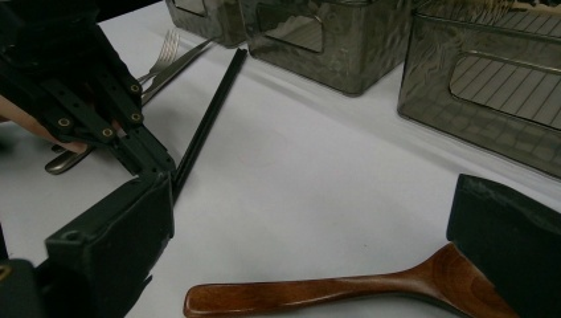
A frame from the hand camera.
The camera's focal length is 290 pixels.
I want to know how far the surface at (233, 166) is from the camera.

I'd say 21.2 cm.

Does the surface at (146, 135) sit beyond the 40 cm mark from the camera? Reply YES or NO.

NO

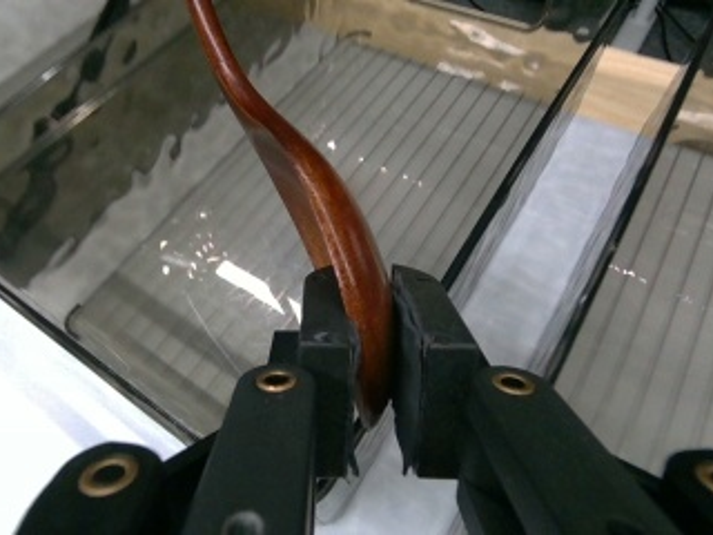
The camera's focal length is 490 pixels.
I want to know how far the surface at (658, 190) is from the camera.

I'd say 24.3 cm.

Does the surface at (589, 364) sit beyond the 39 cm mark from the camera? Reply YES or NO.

NO

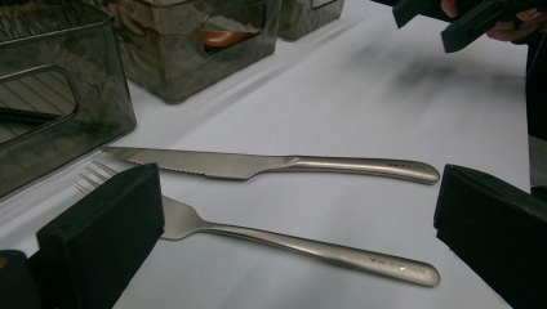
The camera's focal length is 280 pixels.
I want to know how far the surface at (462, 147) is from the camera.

I'd say 23.9 cm.

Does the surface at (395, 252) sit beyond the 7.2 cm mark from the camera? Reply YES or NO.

YES

